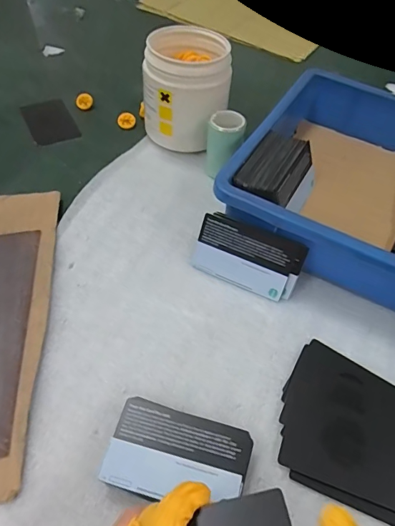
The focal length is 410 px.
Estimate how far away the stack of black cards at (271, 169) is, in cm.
38.8
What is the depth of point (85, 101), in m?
0.511
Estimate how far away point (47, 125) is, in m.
0.500
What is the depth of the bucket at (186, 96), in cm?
45.9
